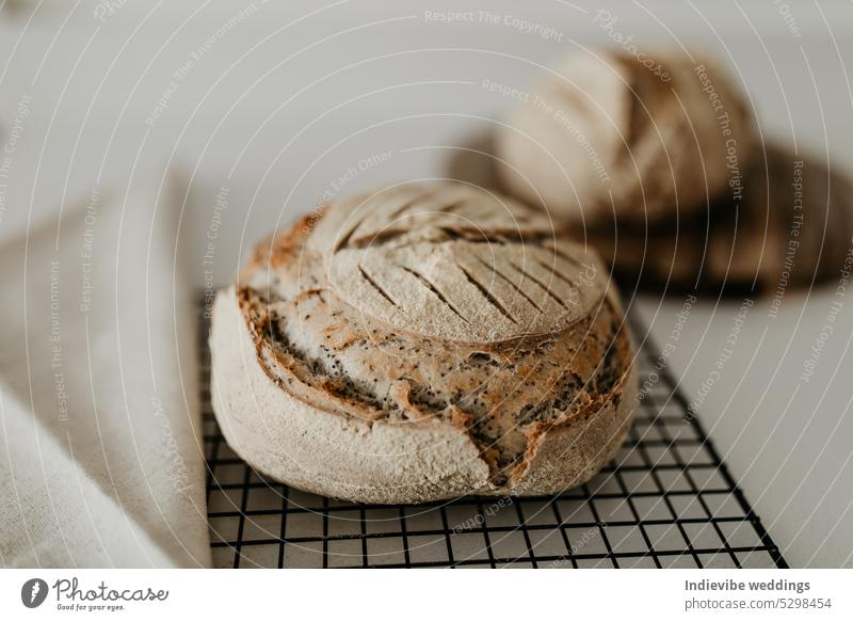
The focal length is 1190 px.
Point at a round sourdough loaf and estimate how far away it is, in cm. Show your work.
Pixel: (421, 352)
Edges: (210, 343), (629, 355)
Size in pixels = √((629 - 210)² + (355 - 343)²) = 419 px
Physical size ≈ 19.4 cm
Depth = focal length × physical size / size in pixels = 1190 × 19.4 / 419 = 55.1 cm
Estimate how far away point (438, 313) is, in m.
0.55
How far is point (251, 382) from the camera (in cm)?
55.5
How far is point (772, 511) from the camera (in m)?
0.59
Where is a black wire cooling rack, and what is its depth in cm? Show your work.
Pixel: (507, 530)
Edges: (208, 518), (745, 500)
Size in pixels = √((745 - 208)² + (518 - 500)²) = 537 px
Physical size ≈ 25.2 cm
Depth = focal length × physical size / size in pixels = 1190 × 25.2 / 537 = 55.8 cm
